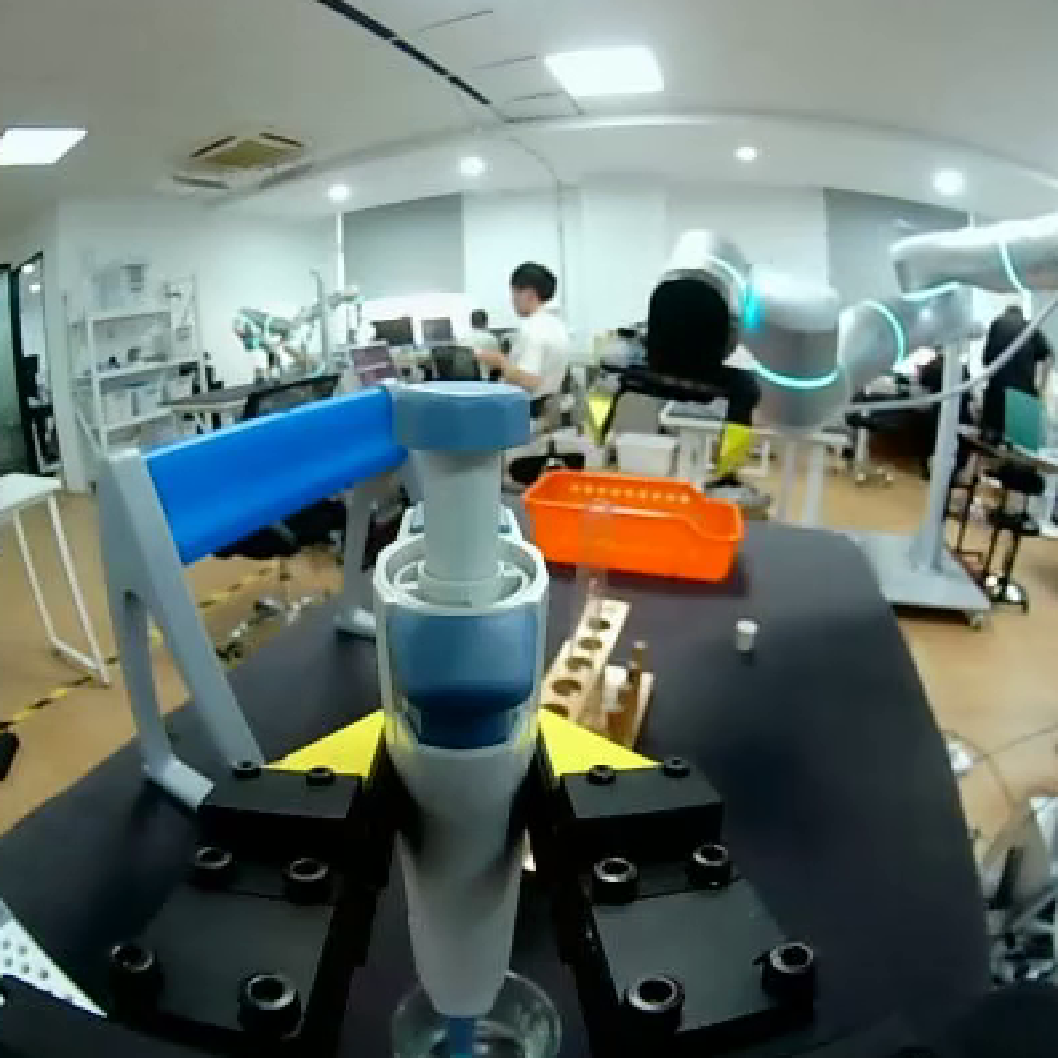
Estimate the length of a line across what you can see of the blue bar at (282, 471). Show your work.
Real size ≈ 6.7 cm
Endpoints: (263, 418), (297, 511)
Size in the image = sqrt((297 - 263)^2 + (511 - 418)^2) = 99 px
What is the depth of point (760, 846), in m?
0.294
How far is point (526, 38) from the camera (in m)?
2.214
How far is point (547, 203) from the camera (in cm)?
521.0
